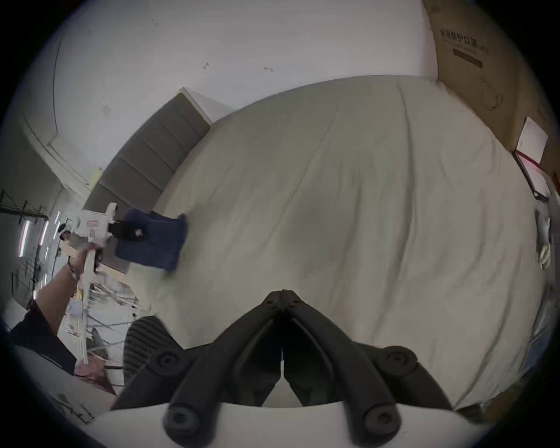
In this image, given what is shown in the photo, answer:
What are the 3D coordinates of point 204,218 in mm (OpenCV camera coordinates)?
(-211, -18, 435)

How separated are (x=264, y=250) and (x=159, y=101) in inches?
59.86

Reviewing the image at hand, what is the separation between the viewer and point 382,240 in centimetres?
22.3

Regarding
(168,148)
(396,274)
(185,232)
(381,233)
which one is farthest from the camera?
(168,148)

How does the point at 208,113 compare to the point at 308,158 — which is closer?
the point at 308,158

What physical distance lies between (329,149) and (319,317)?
1.253 ft

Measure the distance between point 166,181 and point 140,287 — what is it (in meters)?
0.603

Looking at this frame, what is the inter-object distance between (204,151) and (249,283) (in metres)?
0.727

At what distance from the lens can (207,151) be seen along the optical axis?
706 millimetres

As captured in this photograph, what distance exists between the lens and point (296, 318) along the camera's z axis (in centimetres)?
7.7

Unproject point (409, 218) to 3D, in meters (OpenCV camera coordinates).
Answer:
(0.210, -0.010, 0.217)

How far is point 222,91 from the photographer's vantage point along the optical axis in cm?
81.0

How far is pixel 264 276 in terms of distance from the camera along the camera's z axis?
27.9 cm

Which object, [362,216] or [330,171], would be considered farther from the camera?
[330,171]

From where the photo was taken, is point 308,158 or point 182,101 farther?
point 182,101

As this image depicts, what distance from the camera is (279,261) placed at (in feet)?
0.921

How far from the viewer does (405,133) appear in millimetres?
293

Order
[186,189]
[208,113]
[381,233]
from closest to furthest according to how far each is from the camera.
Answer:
[381,233]
[186,189]
[208,113]

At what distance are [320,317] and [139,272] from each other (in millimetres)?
729

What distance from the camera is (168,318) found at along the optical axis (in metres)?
0.322

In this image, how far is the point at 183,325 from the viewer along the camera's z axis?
295 mm

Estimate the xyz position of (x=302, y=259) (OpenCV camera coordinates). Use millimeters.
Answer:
(37, 58, 266)

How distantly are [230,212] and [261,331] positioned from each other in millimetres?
355
